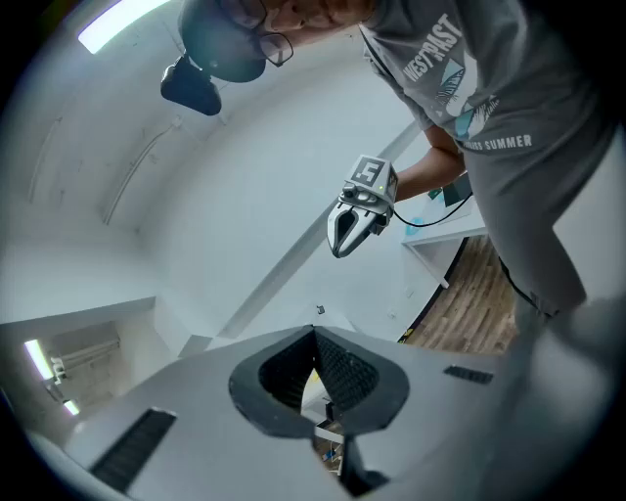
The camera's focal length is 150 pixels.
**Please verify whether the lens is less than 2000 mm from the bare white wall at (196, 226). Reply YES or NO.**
YES

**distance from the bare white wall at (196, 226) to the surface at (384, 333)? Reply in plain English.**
Close to 1955 mm.

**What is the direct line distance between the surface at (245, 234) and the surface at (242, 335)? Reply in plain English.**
About 956 mm.

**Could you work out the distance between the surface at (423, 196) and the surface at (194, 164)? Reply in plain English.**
I get 2289 mm.

